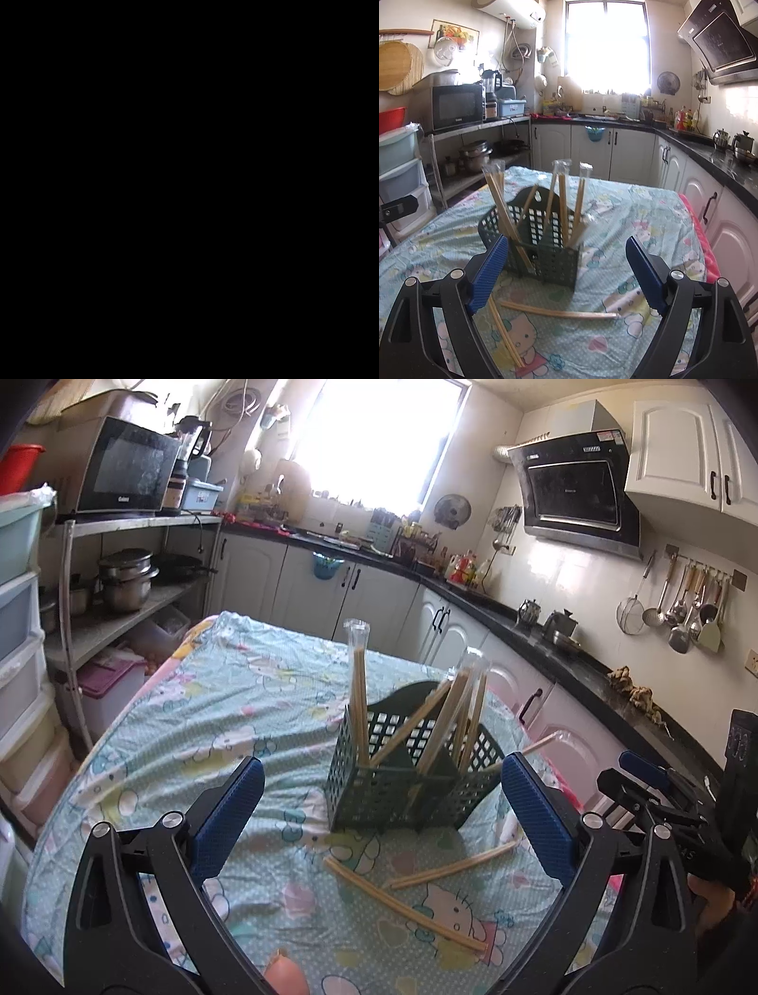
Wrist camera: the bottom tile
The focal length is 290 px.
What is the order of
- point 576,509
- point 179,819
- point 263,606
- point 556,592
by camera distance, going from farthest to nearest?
point 263,606 → point 556,592 → point 576,509 → point 179,819

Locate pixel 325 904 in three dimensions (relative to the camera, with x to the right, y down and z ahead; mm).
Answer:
(-47, 198, 201)

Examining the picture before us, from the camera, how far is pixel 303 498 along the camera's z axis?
1754mm

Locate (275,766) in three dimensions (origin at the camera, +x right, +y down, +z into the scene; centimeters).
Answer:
(-12.4, 10.2, 32.5)

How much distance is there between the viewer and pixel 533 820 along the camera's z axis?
8.0 centimetres

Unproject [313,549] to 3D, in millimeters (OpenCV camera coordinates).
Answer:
(-366, -736, 1496)

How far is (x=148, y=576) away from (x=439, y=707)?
1.071m

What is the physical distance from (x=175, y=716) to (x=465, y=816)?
0.399 meters

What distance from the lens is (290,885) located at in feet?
0.673

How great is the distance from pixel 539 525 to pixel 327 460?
61.95 inches

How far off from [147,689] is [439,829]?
18.06 inches

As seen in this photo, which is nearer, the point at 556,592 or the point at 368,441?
the point at 556,592

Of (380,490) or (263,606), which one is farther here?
(380,490)

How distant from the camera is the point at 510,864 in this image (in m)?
0.292

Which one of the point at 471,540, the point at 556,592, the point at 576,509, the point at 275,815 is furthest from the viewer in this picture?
the point at 471,540

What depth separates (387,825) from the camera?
299 mm

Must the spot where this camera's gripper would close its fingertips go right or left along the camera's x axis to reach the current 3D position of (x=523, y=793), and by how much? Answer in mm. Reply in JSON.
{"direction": "right", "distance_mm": 52}

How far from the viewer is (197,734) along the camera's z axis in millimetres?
312

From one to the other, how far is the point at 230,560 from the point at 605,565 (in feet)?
6.503

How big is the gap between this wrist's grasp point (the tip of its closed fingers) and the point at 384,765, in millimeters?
170

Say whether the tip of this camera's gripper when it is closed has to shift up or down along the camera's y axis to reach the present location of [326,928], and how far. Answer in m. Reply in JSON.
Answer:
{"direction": "down", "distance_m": 0.175}

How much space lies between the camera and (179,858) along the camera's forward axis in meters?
0.048

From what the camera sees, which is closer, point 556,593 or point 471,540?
point 556,593

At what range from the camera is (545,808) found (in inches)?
2.92

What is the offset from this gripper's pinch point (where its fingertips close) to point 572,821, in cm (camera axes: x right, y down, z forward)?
(5.8, 0.7, -6.5)

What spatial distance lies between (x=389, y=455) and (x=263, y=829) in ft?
8.108

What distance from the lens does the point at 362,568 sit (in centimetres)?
160.4
